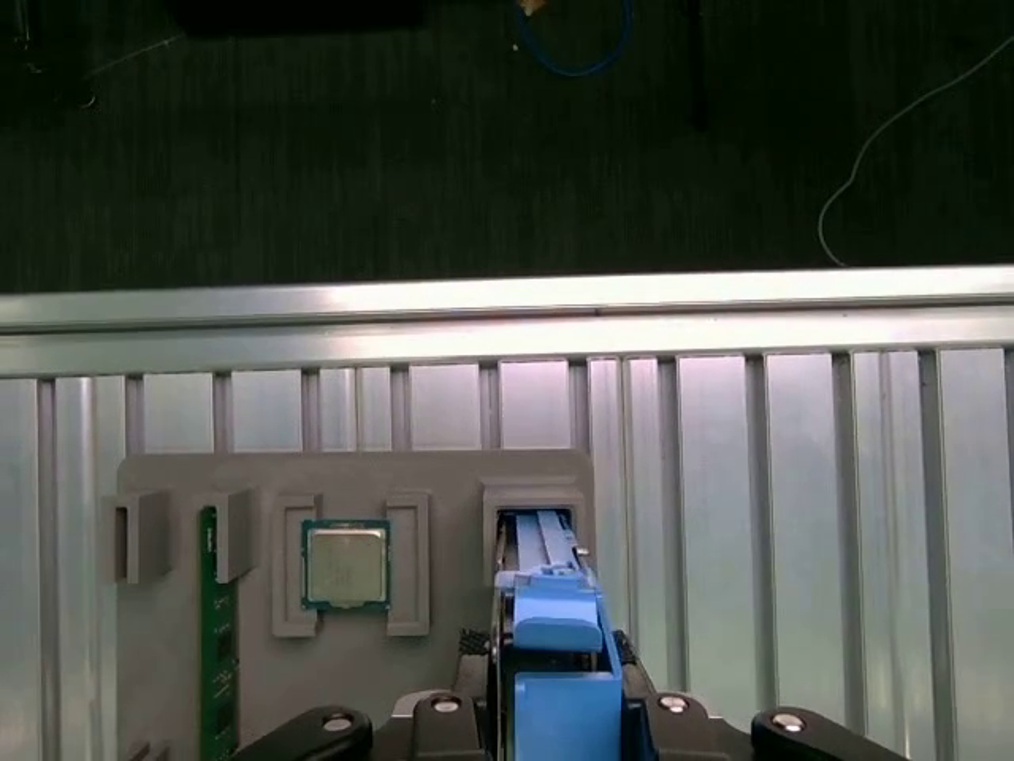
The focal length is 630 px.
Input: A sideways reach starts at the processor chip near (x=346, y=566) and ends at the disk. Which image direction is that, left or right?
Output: right
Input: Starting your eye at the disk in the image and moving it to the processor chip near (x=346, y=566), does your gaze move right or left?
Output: left
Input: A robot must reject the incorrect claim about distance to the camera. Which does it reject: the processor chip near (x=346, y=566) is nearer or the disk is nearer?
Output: the processor chip is nearer
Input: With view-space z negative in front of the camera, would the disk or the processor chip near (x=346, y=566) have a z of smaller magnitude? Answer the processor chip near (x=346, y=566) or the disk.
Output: the disk
